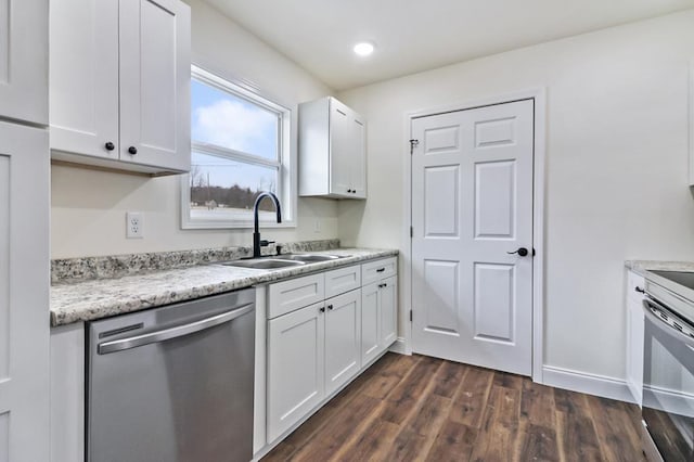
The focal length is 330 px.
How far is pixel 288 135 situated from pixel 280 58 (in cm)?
59

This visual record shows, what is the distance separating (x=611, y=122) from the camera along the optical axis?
2.26 m

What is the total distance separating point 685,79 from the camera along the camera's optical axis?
2.09m

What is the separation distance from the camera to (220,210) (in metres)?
2.22

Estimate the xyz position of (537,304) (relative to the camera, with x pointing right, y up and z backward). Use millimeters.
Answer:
(1413, -544, -2477)

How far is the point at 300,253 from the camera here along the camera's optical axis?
269 cm

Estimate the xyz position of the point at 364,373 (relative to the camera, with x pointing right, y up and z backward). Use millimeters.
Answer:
(139, -1105, -2584)

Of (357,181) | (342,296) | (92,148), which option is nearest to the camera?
(92,148)

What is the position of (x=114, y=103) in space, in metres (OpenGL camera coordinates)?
(-0.93, 0.51, -1.33)

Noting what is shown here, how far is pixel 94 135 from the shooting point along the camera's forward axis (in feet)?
4.19

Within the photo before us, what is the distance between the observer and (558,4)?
203 cm

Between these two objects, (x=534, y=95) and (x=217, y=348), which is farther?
(x=534, y=95)

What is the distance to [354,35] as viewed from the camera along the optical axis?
2.38 m

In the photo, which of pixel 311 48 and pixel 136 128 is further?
pixel 311 48

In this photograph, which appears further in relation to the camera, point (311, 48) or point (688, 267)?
point (311, 48)

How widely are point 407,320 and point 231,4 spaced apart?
2689 millimetres

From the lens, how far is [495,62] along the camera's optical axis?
2646mm

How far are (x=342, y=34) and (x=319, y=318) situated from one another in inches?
76.8

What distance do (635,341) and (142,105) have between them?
116 inches

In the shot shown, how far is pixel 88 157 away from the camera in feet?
4.29

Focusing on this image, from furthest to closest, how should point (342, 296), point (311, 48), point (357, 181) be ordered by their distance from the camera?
point (357, 181) > point (311, 48) > point (342, 296)

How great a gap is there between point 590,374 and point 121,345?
2.78 metres

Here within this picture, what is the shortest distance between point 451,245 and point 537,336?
91 centimetres
